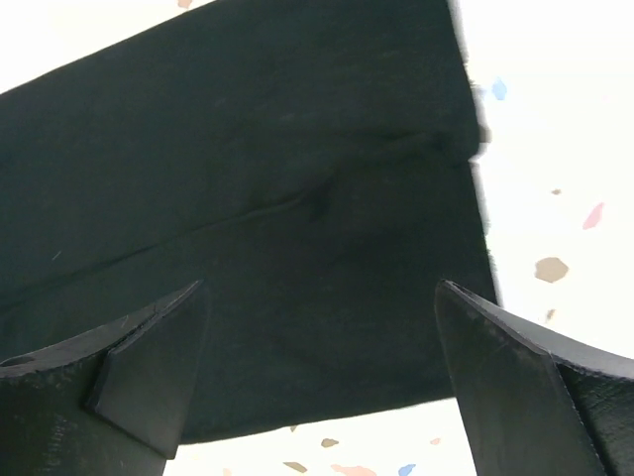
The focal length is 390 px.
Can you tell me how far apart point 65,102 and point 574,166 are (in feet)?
0.911

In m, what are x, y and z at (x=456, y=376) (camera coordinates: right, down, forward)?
(0.043, 0.043, 0.127)

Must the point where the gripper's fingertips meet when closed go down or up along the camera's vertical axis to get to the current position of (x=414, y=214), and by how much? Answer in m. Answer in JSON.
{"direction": "up", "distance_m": 0.033}

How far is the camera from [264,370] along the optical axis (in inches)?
9.51

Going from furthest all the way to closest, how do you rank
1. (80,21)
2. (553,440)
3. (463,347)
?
(80,21)
(463,347)
(553,440)

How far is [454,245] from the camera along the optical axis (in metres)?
0.207

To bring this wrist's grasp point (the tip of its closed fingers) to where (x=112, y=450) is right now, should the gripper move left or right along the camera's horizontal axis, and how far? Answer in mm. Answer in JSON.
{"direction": "left", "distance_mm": 44}

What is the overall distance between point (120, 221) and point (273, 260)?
98 mm

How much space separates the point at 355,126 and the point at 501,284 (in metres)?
0.114

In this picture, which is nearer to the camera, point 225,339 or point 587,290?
point 587,290

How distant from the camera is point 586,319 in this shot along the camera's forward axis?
20.6cm

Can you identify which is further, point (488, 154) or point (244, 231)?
point (244, 231)

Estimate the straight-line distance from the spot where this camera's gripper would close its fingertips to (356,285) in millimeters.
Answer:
74

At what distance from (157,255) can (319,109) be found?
13.0 centimetres

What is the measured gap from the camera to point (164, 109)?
0.704ft

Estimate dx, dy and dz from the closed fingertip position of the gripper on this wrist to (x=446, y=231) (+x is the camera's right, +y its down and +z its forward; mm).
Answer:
(66, -25, 57)

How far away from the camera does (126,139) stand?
0.729 feet

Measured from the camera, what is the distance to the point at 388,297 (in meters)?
0.219

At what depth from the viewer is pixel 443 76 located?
0.189 meters

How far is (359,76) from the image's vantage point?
195mm

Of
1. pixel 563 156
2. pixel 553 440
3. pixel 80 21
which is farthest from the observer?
pixel 80 21

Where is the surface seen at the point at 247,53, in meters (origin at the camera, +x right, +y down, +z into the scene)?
(-0.040, -0.099, 0.201)

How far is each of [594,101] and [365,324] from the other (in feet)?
0.525

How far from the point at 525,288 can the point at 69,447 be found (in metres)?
0.206

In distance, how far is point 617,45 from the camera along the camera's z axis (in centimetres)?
17.5

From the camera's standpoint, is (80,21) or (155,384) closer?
(155,384)

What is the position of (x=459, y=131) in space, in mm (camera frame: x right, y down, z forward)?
(67, -56, 194)
